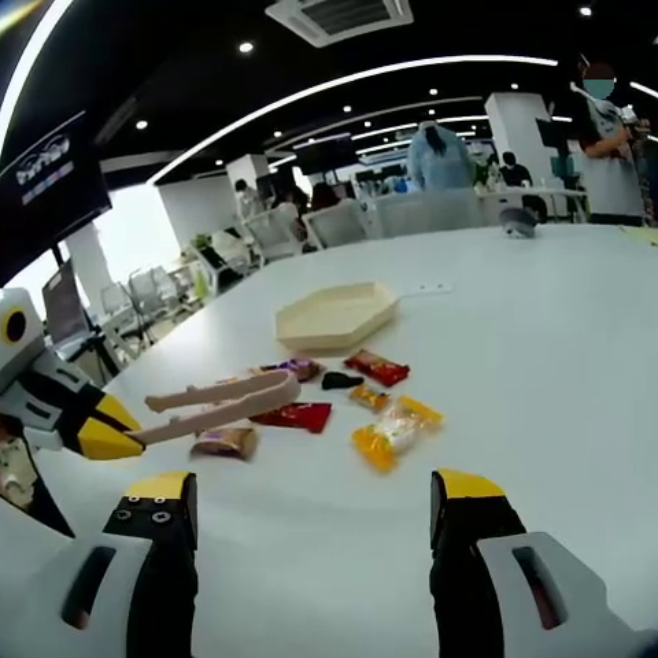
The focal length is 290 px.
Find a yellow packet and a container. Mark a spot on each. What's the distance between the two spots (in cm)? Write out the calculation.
Yellow packet: pixel (392, 427), depth ≈ 23.5 cm
Container: pixel (337, 317), depth ≈ 50.3 cm
Offset in the image plane ≈ 11.7 cm
Depth offset = 50.3 − 23.5 = 26.8 cm
Straight-line distance = √(offset in the image plane² + depth offset²) = √(11.7² + 26.8²) = 29.2 cm
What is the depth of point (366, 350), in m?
0.39
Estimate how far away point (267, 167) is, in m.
5.62
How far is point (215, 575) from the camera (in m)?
0.16
